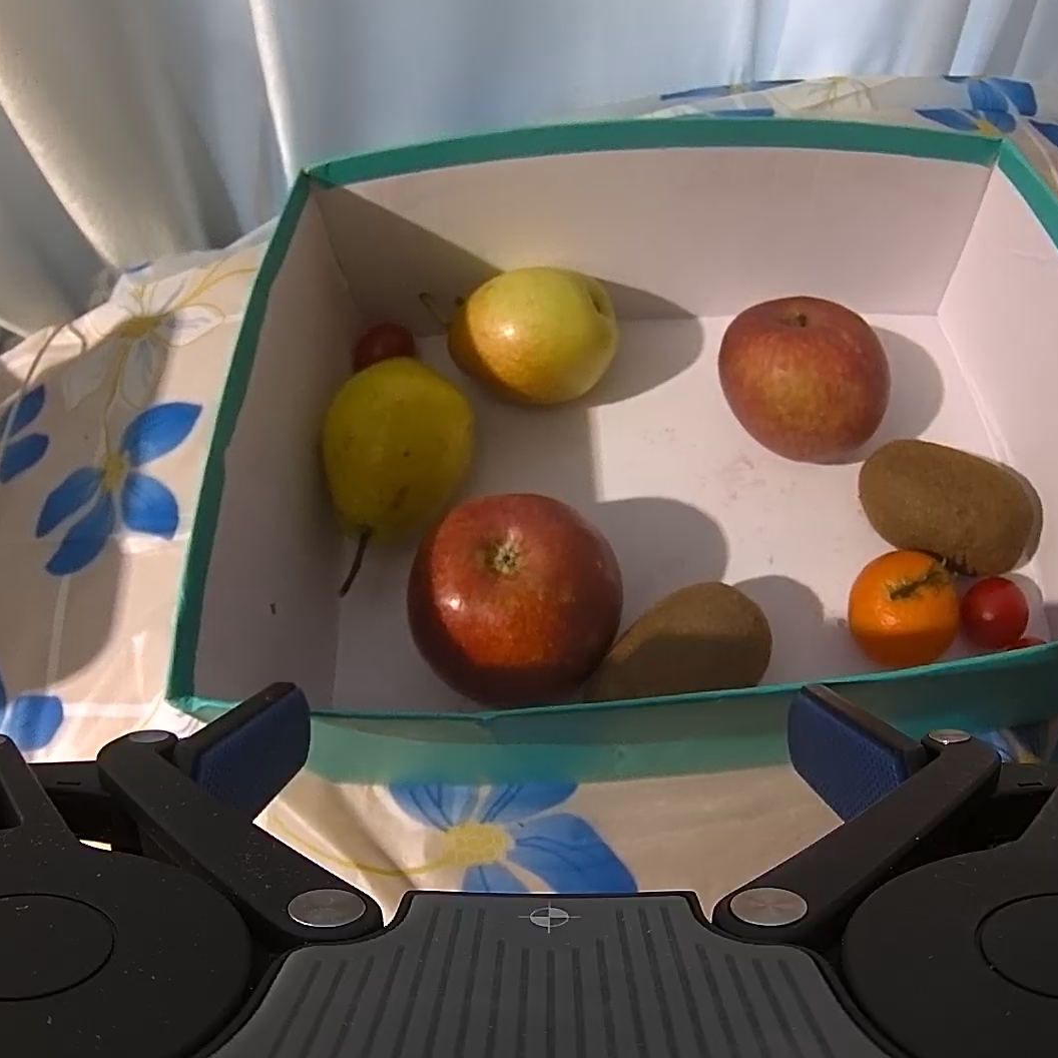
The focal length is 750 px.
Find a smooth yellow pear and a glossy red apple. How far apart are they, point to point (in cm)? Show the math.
Smooth yellow pear: pixel (535, 334), depth ≈ 27.3 cm
Glossy red apple: pixel (513, 600), depth ≈ 21.9 cm
Gap in the image plane ≈ 9.2 cm
Depth gap = 27.3 - 21.9 = 5.4 cm
Straight-line distance = sqrt(gap in the image plane^2 + depth gap^2) = sqrt(9.2^2 + 5.4^2) = 10.7 cm
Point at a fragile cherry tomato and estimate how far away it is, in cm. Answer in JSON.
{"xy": [992, 609], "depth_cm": 23.6}
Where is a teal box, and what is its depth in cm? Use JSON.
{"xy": [1014, 347], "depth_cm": 26.3}
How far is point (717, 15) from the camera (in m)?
0.407
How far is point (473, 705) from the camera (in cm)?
25.6
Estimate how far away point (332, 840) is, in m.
0.237
